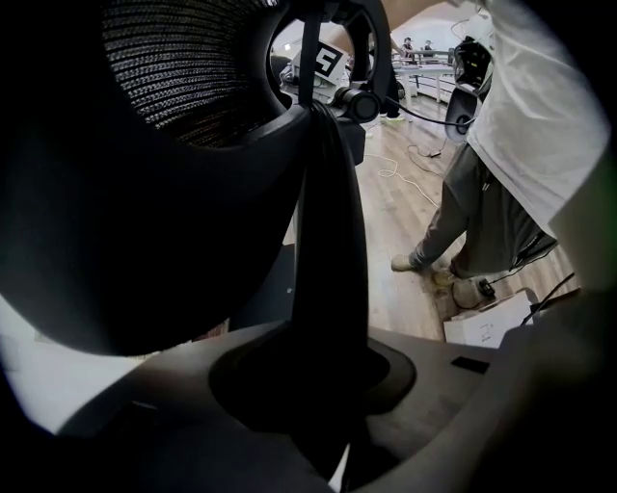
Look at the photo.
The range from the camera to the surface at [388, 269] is 38.1 in.
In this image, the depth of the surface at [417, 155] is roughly 50.5 in.
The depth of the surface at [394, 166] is 53.1 in.
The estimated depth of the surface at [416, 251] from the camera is 31.4 in.
